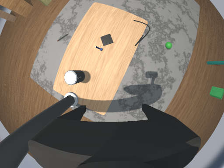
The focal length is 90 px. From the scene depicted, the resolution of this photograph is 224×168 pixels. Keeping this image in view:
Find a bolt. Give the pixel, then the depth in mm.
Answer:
[98,48], 458 mm

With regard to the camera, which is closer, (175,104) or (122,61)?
(122,61)

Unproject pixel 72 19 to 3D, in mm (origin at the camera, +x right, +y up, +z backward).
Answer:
(-253, 409, -442)

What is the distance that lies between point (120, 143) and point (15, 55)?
2.87 m

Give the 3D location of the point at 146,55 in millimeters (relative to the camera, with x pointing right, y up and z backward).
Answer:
(194, 160, -470)

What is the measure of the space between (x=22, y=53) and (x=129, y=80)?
2392 mm

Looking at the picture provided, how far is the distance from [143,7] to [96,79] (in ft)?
1.83

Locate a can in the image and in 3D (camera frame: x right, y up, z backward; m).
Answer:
[74,77], at (-0.162, 0.029, -0.369)

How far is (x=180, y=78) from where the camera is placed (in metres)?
0.48

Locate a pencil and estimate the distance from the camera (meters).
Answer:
(63, 37), 0.456 meters

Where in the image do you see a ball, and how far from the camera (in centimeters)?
(168, 45), 42.1 centimeters

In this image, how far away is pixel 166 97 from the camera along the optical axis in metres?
0.50

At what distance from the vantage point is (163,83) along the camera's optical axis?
490 mm

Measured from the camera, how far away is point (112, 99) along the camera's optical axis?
506mm

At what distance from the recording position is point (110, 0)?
42.0 centimetres

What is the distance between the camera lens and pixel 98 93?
502 mm

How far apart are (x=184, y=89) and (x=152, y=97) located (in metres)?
1.41

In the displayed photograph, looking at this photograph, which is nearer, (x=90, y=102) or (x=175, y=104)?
(x=90, y=102)

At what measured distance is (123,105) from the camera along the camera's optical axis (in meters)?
0.51

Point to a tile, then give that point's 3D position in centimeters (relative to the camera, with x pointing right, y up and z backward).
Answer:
[106, 39], at (-2.7, 23.8, -45.7)

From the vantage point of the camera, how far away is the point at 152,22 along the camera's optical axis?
439 mm
